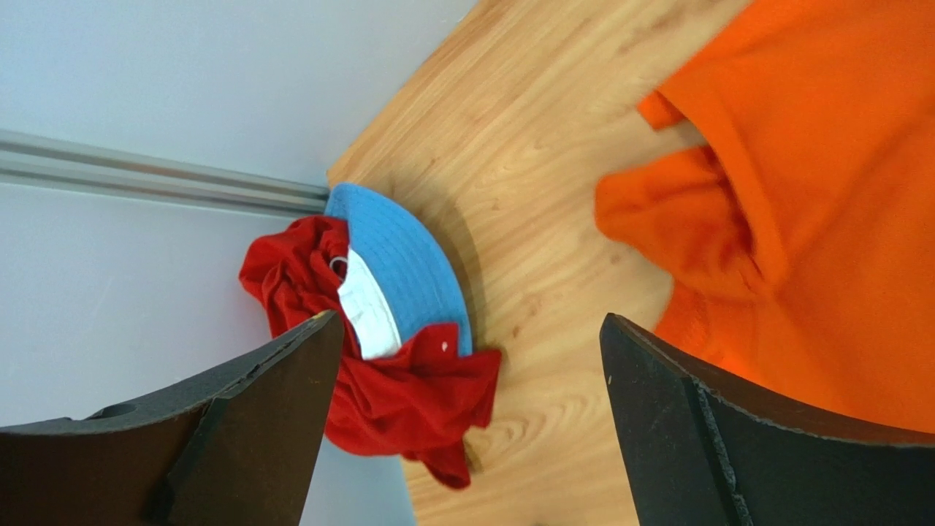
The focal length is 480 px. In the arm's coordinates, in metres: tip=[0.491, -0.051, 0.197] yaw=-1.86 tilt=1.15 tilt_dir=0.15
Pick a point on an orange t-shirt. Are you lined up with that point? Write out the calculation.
Orange t-shirt: at (780, 214)
Going straight down, the gripper lands at: (679, 323)
Gap right in the picture ≈ 0.054 m
Gap up in the picture ≈ 0.058 m
Picture right, in the arm's axes = (cos(yaw), sin(yaw)) = (cos(-1.86), sin(-1.86)) = (-0.285, -0.958)
Picture up, in the arm's axes = (-sin(yaw), cos(yaw)) = (0.958, -0.285)
Move = gap right × picture right + gap up × picture up = 0.054 × (-0.285, -0.958) + 0.058 × (0.958, -0.285) = (0.040, -0.068) m
New position = tip + move = (0.491, -0.051) + (0.040, -0.068) = (0.531, -0.119) m
Length of the move = √(0.040² + (-0.068)²) = 0.079 m
Lined up (within 0.02 m)? 0.079 ≥ 0.02, so no
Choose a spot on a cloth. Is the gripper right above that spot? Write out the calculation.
Cloth: at (410, 399)
Going straight down, the gripper lands at: (679, 323)
Gap right in the picture ≈ -0.160 m
Gap up in the picture ≈ -0.057 m
Picture right, in the arm's axes = (cos(yaw), sin(yaw)) = (cos(-1.86), sin(-1.86)) = (-0.285, -0.958)
Picture up, in the arm's axes = (-sin(yaw), cos(yaw)) = (0.958, -0.285)
Move = gap right × picture right + gap up × picture up = -0.160 × (-0.285, -0.958) + (-0.057) × (0.958, -0.285) = (-0.009, 0.170) m
New position = tip + move = (0.491, -0.051) + (-0.009, 0.170) = (0.482, 0.119) m
Length of the move = √((-0.009)² + 0.170²) = 0.170 m
Lined up (within 0.02 m)? 0.170 ≥ 0.02, so no
